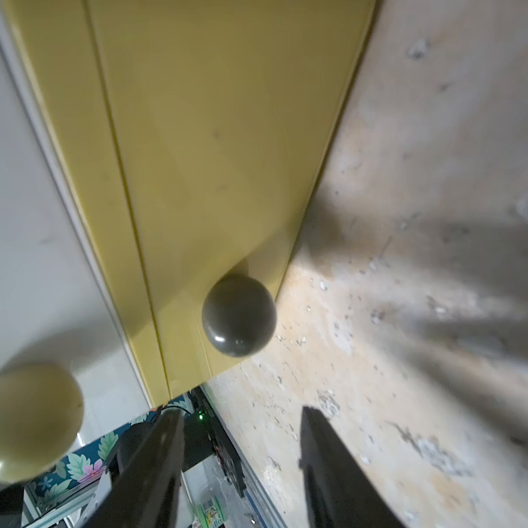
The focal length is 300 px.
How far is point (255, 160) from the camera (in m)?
0.080
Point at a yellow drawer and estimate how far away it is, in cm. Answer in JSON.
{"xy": [191, 96], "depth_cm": 6.0}
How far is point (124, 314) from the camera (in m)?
0.096
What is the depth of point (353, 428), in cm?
13.2
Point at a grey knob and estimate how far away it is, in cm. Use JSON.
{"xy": [238, 310], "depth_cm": 10.5}
